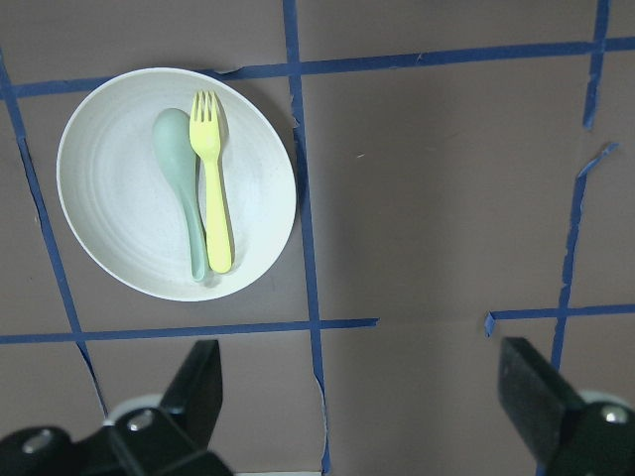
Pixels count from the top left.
<question>Hey, how wide's the plate seen at x=109, y=198?</question>
<answer>approx. 198 millimetres</answer>
<question>Give me the depth of the plate seen at x=109, y=198.</question>
<answer>approx. 406 millimetres</answer>
